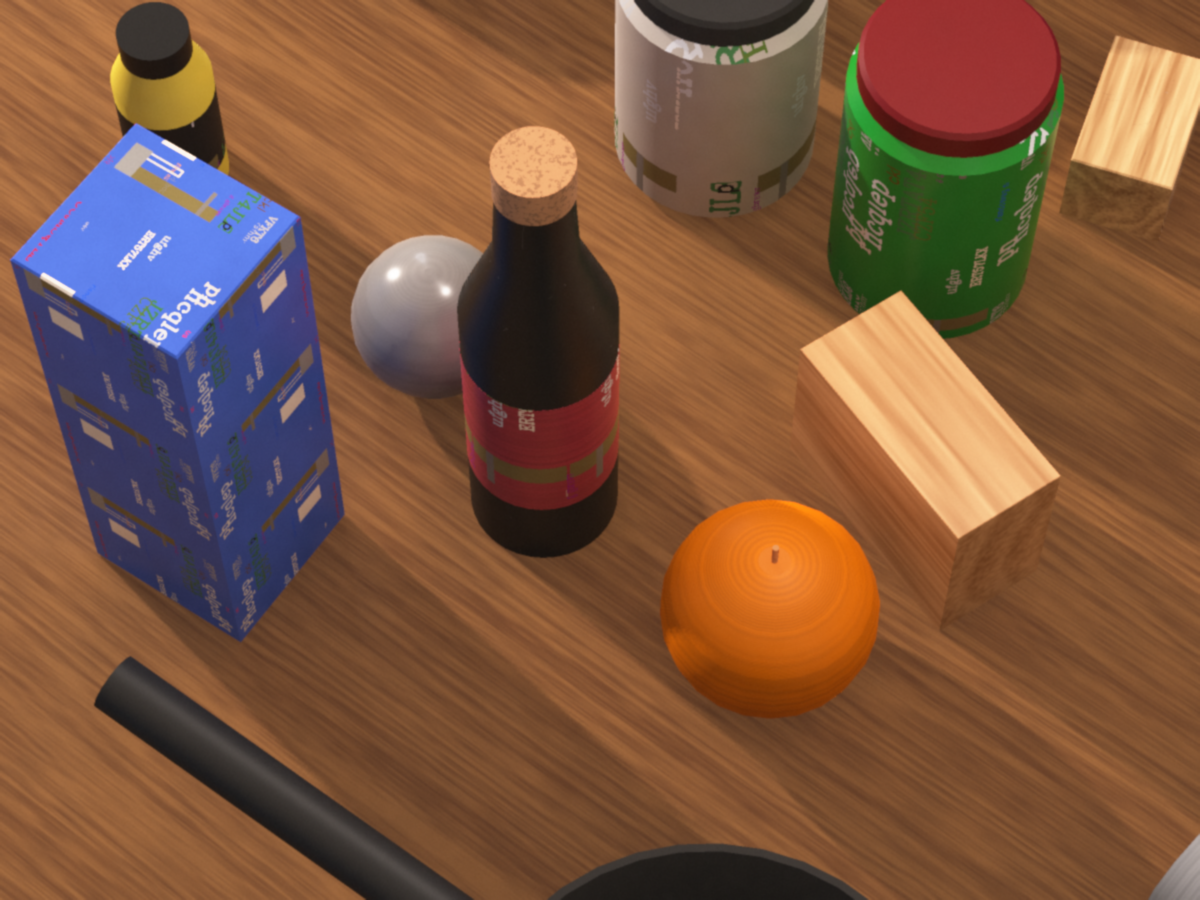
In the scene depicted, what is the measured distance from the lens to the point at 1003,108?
46.25 inches

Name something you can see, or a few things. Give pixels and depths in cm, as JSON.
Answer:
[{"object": "jar", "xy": [944, 158], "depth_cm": 118.2}, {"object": "block", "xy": [921, 459], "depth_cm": 117.4}]

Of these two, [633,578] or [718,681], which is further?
[633,578]

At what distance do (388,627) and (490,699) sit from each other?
52 millimetres

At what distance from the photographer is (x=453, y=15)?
1.38 meters

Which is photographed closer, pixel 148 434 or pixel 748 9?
pixel 148 434

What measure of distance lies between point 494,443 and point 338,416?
122mm

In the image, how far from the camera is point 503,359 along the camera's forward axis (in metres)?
1.12

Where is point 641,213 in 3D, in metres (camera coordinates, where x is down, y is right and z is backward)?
(-0.102, 0.018, -1.325)

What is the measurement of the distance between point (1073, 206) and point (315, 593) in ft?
1.20

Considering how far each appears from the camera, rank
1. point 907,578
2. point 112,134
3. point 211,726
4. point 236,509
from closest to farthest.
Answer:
point 211,726 < point 236,509 < point 907,578 < point 112,134

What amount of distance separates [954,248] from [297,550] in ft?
0.94

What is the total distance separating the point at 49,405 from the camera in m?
1.28

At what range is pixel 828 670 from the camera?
115.5cm

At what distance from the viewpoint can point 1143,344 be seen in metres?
1.29

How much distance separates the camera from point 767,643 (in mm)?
1145

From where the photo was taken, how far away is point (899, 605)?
122.9cm

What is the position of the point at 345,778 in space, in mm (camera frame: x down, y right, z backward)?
(127, -98, -1191)
